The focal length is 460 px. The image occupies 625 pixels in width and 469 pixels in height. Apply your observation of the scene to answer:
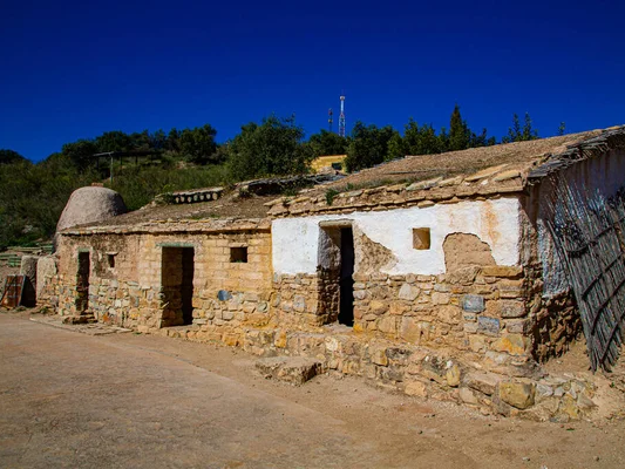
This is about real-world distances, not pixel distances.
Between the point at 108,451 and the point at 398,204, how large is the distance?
457cm

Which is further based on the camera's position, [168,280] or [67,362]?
[168,280]

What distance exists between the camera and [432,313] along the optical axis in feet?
20.3

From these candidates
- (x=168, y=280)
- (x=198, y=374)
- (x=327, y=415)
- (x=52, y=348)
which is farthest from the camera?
(x=168, y=280)

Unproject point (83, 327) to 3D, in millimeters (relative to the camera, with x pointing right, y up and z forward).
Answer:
(-5528, -2254, 11313)

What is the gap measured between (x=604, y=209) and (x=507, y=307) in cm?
370

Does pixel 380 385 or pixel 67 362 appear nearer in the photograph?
pixel 380 385

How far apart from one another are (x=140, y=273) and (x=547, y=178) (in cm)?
884

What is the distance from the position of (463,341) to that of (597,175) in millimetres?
4080

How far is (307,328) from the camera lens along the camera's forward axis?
25.8 ft

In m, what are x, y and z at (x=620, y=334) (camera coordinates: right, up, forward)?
(4.54, -1.47, 6.77)

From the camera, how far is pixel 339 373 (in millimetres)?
6921

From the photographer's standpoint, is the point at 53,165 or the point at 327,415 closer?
the point at 327,415

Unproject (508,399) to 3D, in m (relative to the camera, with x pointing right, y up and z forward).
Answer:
(2.17, -1.82, 5.11)

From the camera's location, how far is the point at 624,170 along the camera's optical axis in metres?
9.10

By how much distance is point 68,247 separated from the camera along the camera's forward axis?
13.4 m

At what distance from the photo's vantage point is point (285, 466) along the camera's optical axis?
4.24 m

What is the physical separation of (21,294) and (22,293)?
0.23 feet

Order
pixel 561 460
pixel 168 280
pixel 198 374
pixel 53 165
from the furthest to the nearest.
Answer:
1. pixel 53 165
2. pixel 168 280
3. pixel 198 374
4. pixel 561 460

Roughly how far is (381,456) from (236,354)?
474cm

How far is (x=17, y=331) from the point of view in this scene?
1082cm

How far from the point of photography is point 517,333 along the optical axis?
5.39m

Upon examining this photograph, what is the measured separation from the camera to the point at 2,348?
8.69m
